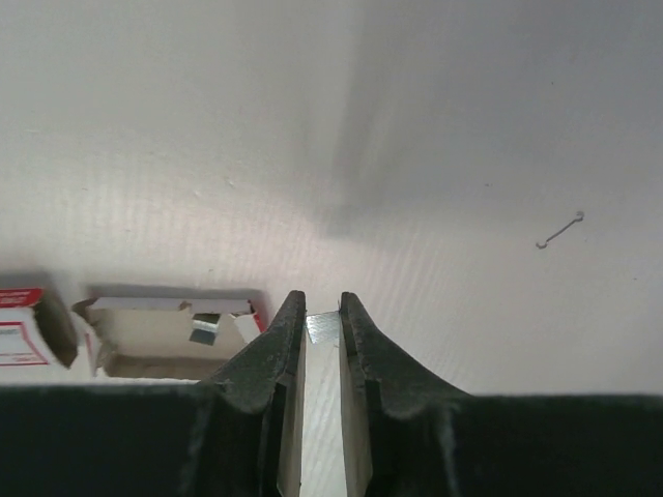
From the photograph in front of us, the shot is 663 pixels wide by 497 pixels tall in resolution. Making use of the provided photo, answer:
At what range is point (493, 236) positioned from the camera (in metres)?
0.174

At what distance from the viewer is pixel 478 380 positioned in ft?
0.692

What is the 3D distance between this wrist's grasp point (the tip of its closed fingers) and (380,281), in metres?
0.043

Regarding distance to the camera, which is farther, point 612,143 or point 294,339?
point 612,143

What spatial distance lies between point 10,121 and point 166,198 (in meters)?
0.058

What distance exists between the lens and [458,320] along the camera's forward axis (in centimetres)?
19.4

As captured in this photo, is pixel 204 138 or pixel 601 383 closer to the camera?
pixel 204 138

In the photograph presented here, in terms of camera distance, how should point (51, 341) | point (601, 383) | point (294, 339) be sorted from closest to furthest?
point (294, 339)
point (51, 341)
point (601, 383)

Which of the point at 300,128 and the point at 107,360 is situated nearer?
the point at 300,128

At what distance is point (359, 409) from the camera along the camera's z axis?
7.0 centimetres

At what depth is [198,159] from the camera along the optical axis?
0.161 metres

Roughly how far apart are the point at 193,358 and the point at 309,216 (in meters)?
0.089

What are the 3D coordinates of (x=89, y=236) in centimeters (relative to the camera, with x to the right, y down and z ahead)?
(-9.7, -0.5, 17.7)

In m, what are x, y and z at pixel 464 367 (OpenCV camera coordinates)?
(0.062, 0.055, 0.207)

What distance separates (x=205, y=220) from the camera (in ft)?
0.566

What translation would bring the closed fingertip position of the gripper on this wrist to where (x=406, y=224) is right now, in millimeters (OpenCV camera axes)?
(32, -27, 23)

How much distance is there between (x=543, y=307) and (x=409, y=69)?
0.115 meters

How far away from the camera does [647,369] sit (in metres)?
0.206

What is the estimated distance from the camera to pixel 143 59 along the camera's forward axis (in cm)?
14.5

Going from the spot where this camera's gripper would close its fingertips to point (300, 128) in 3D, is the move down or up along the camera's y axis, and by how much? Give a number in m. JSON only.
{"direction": "up", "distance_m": 0.059}

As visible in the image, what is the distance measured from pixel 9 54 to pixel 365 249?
0.140m

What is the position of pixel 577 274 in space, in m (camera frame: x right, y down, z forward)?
(0.101, 0.011, 0.182)

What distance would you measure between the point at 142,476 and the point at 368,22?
0.141 meters

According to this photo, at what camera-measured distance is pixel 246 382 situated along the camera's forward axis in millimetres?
76

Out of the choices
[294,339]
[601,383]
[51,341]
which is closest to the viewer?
[294,339]

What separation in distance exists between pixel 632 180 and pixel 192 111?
0.160m

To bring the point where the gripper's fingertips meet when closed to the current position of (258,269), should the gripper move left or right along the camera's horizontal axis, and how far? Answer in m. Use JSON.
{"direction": "left", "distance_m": 0.027}
